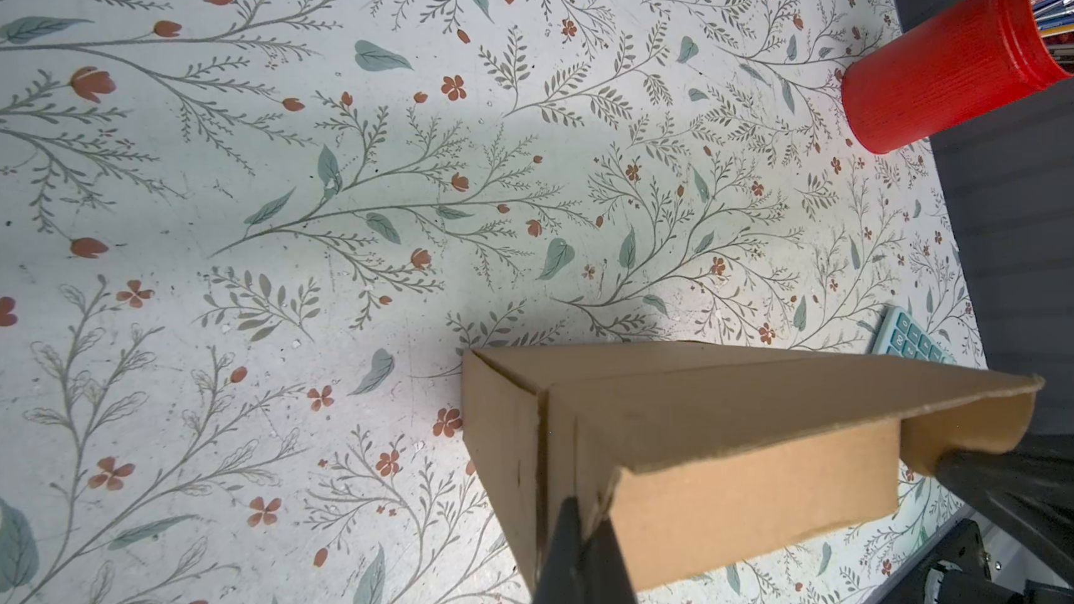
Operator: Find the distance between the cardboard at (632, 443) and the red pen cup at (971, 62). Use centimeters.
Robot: 49.7 cm
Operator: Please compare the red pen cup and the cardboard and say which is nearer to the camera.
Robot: the cardboard
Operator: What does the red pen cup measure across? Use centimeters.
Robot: 9.9 cm
